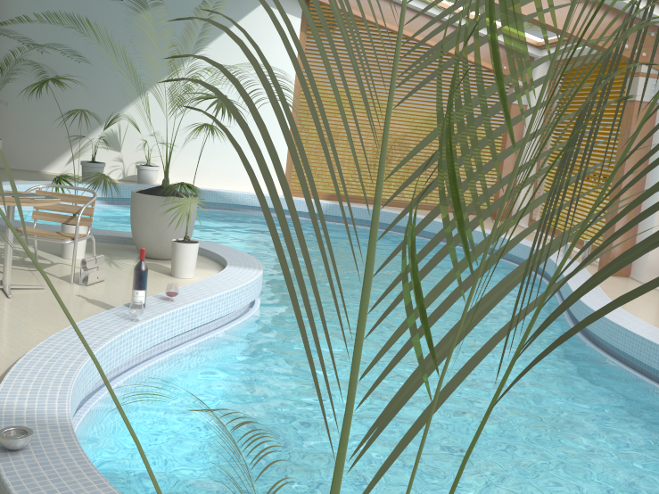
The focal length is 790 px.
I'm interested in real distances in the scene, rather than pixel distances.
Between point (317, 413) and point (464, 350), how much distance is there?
2.16 meters

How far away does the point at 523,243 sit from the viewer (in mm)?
11419

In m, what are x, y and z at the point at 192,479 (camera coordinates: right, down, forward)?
(-0.68, 1.15, 3.95)

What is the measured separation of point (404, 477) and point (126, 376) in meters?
2.04

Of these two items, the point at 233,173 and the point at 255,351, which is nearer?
the point at 255,351

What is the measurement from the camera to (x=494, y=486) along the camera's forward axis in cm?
424

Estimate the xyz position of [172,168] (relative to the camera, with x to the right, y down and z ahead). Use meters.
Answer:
(-2.88, -1.45, 14.52)

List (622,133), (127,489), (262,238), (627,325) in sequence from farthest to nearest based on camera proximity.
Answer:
(262,238) > (622,133) > (627,325) > (127,489)

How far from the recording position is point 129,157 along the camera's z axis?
1443 centimetres

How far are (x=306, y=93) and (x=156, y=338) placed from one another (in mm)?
4809

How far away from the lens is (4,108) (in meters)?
14.1

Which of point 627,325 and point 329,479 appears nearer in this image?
point 329,479

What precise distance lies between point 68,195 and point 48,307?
142 cm

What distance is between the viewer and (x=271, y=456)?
430 centimetres

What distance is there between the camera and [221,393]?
515cm

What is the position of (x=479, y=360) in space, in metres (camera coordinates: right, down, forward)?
(0.17, 0.13, 0.90)

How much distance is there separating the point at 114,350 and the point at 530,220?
10.8 meters

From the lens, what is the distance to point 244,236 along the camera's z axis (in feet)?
37.4

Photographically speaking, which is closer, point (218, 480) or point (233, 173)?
point (218, 480)

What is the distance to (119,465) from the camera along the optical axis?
402cm

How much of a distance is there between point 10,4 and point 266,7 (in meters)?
14.5

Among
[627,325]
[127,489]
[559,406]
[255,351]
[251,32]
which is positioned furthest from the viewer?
[251,32]

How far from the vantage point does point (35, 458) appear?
3260 mm
